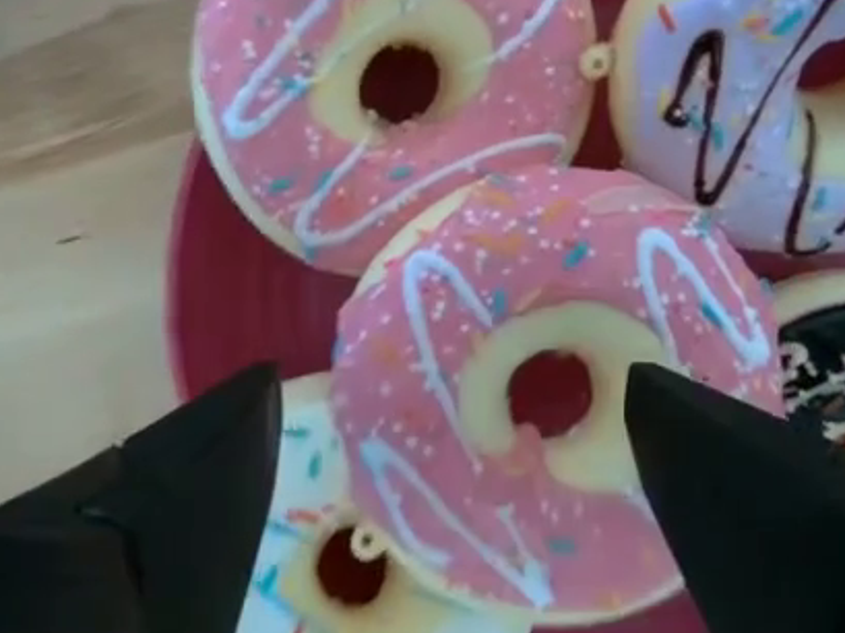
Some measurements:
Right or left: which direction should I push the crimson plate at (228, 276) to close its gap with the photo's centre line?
right
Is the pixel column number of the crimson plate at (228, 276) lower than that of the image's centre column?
yes
